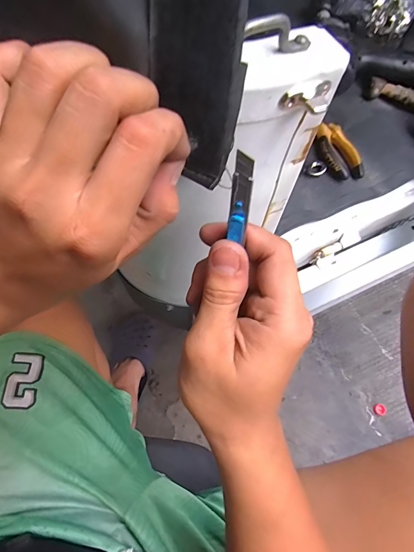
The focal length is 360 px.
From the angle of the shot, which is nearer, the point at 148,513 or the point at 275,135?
the point at 275,135

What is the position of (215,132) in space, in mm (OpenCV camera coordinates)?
(4, -70, 174)

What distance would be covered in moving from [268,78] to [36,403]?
46.6 centimetres

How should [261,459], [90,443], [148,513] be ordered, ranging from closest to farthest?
[261,459] < [148,513] < [90,443]

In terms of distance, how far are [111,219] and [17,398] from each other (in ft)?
1.40

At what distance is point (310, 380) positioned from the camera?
106.6cm

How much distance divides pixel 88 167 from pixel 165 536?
0.40 m

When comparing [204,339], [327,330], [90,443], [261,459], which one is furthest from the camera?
[327,330]

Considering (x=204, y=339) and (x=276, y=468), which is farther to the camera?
(x=276, y=468)

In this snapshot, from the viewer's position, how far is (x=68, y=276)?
0.16 meters

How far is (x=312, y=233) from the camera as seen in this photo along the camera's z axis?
46.0 centimetres

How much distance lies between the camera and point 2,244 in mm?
158

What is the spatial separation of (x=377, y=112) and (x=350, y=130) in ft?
0.18

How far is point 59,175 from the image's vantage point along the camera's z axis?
0.442 feet

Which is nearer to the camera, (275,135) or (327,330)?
(275,135)

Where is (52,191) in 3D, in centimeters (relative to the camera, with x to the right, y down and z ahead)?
(-5.9, -3.2, 13.7)

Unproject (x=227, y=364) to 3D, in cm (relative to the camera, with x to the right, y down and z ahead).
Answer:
(1.1, 4.7, 19.0)

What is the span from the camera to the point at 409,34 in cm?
34.5

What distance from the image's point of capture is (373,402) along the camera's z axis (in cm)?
115.1

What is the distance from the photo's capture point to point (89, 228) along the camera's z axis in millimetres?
142

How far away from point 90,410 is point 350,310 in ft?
3.33

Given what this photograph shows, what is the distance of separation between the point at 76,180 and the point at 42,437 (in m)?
0.40

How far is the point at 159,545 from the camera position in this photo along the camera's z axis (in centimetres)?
36.1
